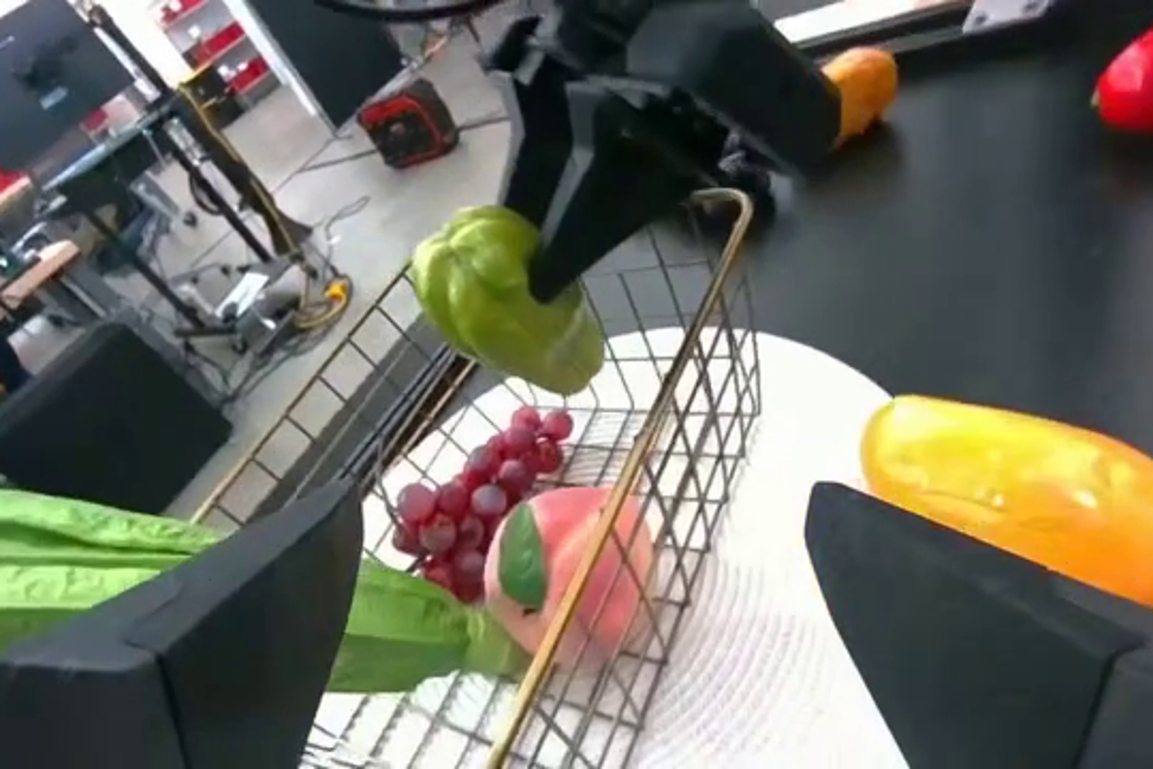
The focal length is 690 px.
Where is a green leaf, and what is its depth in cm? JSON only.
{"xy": [522, 543], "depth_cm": 28.8}
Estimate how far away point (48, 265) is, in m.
2.475
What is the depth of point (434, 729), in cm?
33.5
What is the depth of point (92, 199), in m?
2.959
